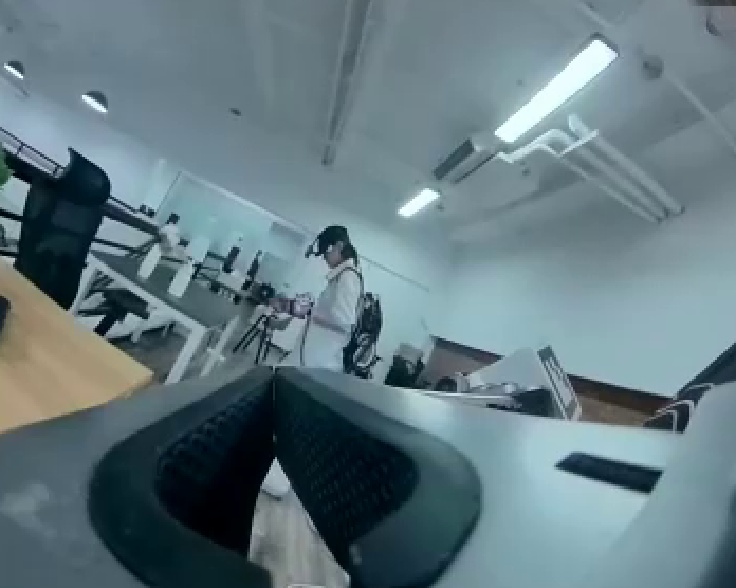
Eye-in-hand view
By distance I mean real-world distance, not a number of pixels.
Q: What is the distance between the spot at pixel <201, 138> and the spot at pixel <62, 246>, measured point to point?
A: 4.58 m.
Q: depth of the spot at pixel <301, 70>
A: 3.11 m.
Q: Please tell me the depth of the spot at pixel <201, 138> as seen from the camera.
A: 4.38 m.
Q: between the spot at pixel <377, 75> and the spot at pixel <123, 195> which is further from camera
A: The spot at pixel <123, 195>.
